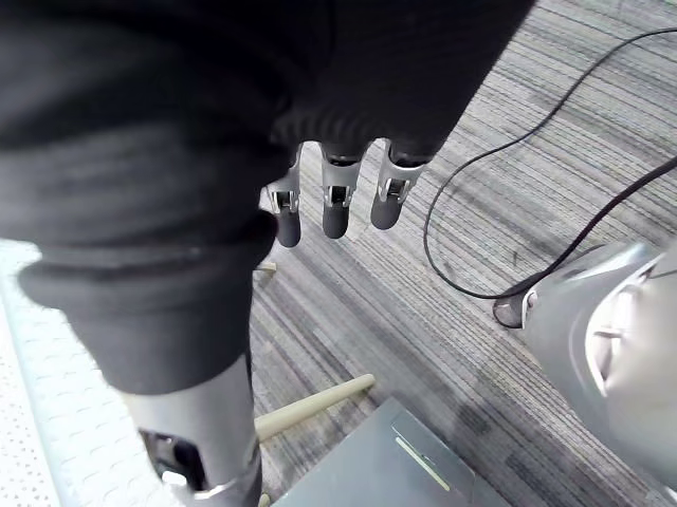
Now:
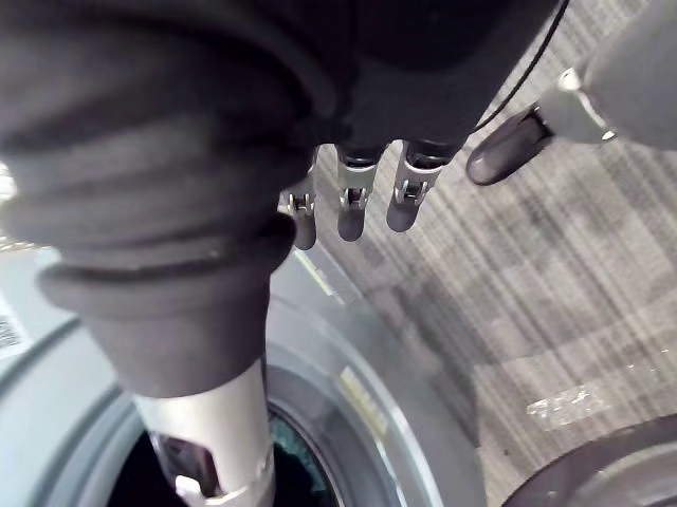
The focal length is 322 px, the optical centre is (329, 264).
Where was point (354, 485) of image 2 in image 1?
out of view
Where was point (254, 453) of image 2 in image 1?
on the gripper
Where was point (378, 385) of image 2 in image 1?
out of view
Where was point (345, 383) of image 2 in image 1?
out of view
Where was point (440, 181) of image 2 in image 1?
[547, 349]
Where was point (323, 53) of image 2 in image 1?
on the gripper
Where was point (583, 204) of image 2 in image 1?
out of view
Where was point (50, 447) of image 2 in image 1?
out of view
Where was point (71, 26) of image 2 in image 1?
on the gripper
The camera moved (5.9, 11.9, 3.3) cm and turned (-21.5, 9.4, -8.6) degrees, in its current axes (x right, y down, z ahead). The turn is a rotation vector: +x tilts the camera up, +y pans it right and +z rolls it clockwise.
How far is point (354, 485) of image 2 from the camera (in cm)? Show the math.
Same point in image 1: out of view, so can't triangulate
Depth by eye ≈ 38.8 cm
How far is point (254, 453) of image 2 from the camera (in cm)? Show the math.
Same point in image 1: it moves with the camera, so can't triangulate
Depth by eye ≈ 7.3 cm
